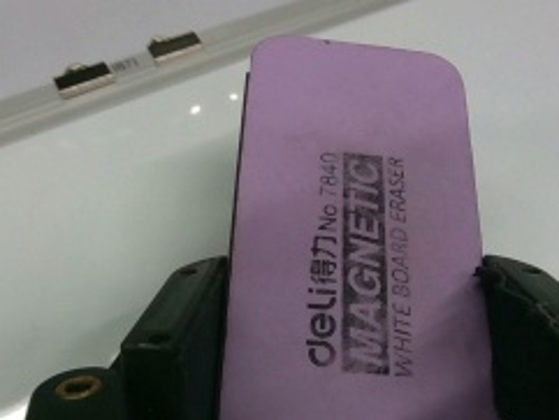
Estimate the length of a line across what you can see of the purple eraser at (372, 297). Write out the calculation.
True span ≈ 4.4 cm
Edge pixels: (230, 297), (481, 297)
Span in pixels = 481 − 230 = 251 px
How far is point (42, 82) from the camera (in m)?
0.184
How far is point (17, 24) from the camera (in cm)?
19.7
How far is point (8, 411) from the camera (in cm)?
12.9
